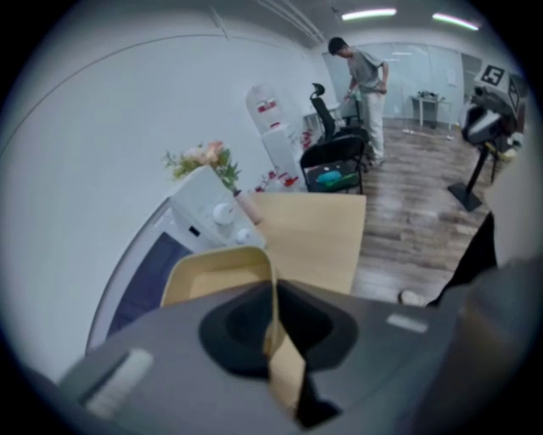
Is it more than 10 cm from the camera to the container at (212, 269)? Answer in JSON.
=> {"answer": true}
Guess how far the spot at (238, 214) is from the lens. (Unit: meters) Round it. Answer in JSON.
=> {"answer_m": 0.26}
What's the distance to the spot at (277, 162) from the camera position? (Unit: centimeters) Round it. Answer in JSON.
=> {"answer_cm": 141}
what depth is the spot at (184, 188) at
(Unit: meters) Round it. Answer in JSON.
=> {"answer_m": 0.17}
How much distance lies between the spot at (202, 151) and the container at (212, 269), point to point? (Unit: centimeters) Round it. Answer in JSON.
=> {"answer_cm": 28}
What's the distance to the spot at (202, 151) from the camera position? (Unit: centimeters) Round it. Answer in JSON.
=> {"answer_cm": 28}
